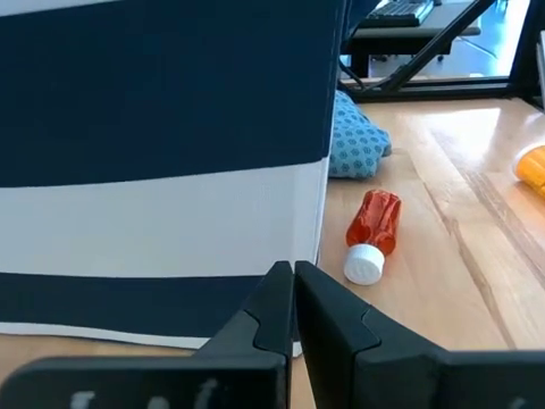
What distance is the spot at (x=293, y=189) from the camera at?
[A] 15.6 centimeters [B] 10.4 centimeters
A
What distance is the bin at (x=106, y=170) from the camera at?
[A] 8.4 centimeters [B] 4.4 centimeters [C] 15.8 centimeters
C
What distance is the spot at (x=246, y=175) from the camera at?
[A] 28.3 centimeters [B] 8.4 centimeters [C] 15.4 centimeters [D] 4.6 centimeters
C
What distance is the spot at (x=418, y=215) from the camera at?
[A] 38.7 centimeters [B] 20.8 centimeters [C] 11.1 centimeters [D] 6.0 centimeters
A
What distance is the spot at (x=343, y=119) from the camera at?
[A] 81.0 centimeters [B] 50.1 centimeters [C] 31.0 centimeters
B
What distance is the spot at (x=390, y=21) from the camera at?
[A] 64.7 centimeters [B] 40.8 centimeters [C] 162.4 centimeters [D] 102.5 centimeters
D
